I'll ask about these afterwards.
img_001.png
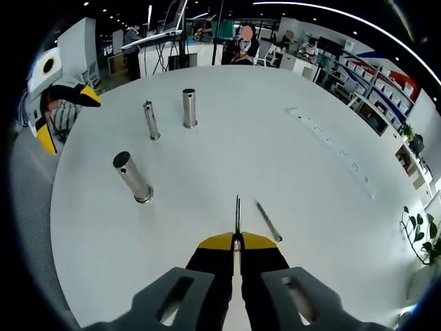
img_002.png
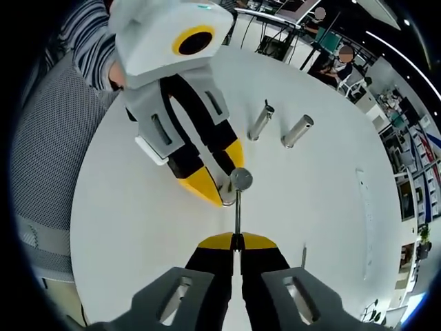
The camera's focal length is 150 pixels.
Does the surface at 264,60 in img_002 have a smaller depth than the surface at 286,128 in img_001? nope
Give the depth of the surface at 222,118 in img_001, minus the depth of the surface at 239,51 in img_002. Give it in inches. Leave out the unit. -4.5
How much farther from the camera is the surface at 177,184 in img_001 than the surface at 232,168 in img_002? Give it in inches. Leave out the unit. 1.1
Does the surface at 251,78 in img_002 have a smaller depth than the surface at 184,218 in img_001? nope
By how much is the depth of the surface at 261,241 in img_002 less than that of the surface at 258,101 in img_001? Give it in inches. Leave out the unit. 9.7
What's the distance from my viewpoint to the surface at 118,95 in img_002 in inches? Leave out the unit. 7.9
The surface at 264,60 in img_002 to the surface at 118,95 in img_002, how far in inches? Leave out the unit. 17.5
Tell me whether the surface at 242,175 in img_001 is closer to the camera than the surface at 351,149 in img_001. yep
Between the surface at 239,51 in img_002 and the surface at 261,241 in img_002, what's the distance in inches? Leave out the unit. 21.1
